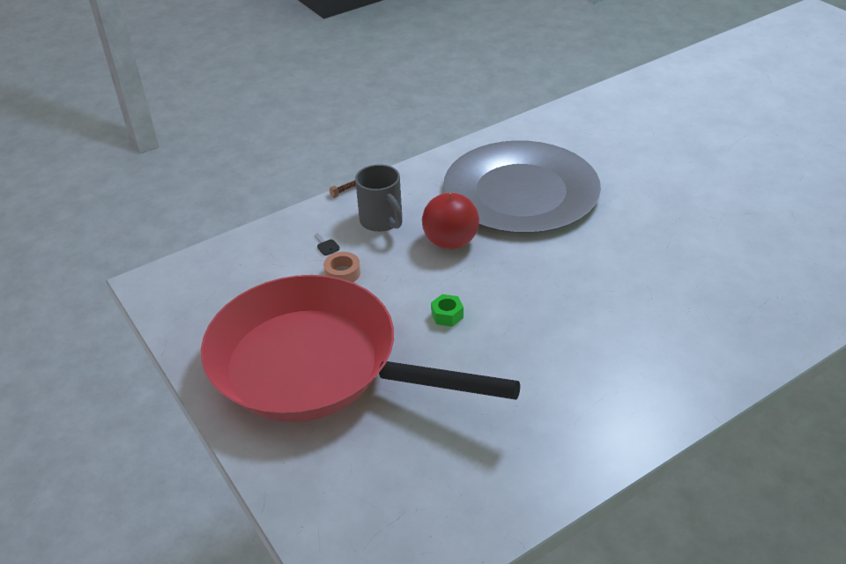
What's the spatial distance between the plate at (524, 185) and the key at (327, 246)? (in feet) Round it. Roughly 1 ft in a straight line.
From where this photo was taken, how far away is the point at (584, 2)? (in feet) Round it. Close to 12 ft.
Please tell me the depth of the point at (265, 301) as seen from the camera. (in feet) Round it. The depth is 4 ft.
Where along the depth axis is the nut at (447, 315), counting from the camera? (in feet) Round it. The nut at (447, 315) sits about 4 ft away.
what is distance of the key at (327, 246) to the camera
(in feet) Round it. Estimated at 4 ft.
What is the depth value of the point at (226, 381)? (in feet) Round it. Around 4 ft.
